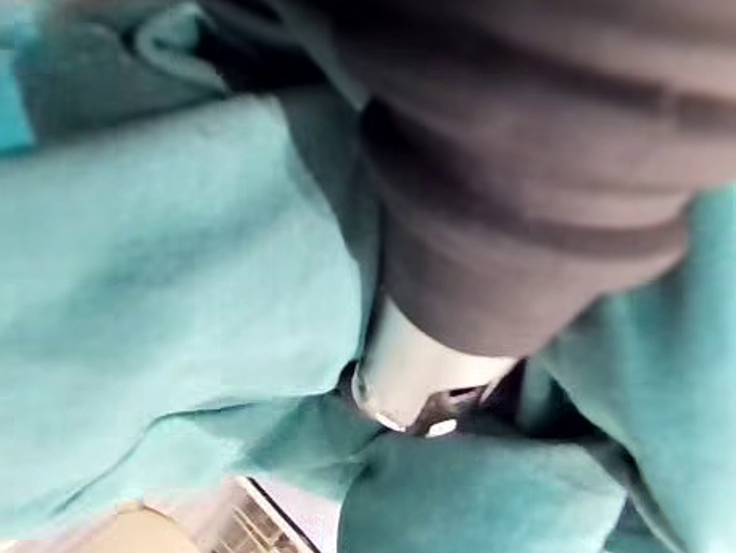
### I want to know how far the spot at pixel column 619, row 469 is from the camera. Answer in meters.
~0.084 meters

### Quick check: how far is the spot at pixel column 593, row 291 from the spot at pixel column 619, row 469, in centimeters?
~3.8 centimeters

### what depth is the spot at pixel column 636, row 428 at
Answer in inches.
~2.9 inches

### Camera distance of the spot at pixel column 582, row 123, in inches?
~1.8 inches

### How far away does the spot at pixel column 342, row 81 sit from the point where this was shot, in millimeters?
~61 millimeters

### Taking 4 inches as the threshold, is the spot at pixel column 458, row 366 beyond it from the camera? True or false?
false

